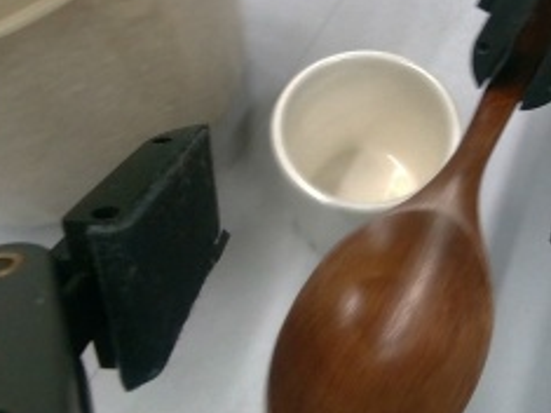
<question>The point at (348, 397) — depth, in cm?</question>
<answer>approx. 10.1 centimeters</answer>
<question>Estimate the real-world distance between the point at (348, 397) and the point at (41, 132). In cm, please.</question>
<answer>approx. 12.4 centimeters</answer>
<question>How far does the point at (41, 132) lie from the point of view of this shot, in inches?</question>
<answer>approx. 6.6 inches</answer>
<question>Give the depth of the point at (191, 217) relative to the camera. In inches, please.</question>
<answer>approx. 3.9 inches</answer>
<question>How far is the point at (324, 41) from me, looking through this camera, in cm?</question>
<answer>approx. 27.1 centimeters</answer>
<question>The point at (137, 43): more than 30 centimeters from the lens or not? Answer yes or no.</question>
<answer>no</answer>
